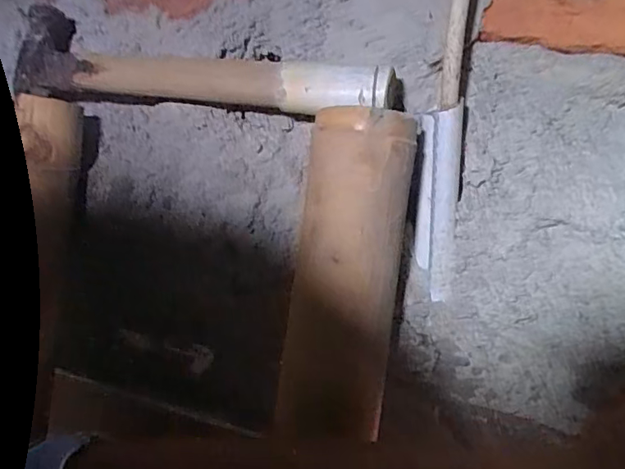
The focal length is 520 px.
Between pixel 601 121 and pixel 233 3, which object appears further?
pixel 233 3

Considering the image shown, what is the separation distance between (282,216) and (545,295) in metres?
0.188

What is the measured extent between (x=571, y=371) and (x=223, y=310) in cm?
25.1

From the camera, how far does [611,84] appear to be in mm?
321

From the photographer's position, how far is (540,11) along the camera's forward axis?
323 mm

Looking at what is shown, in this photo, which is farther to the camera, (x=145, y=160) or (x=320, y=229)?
(x=145, y=160)

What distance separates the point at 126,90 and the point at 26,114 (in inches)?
2.69

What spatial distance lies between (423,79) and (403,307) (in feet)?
0.520

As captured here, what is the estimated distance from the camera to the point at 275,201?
0.385 m

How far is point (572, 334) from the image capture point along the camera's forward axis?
0.338 meters

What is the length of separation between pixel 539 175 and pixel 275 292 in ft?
0.664

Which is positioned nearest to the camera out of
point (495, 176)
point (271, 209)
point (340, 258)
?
point (340, 258)

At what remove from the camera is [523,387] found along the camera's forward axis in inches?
13.38

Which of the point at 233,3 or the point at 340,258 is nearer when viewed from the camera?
the point at 340,258

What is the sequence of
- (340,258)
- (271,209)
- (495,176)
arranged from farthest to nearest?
(271,209)
(495,176)
(340,258)

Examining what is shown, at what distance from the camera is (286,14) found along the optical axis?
36.1 cm

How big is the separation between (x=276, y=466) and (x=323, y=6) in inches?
11.29

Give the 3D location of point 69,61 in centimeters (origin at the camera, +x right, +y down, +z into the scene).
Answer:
(-17.9, -12.7, 38.5)

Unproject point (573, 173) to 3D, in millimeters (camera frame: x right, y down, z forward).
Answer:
(167, -39, 336)

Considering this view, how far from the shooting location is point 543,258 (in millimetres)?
344

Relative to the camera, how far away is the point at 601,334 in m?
0.333

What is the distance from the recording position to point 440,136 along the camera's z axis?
1.109ft

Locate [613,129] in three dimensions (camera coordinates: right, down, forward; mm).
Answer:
(191, -66, 333)
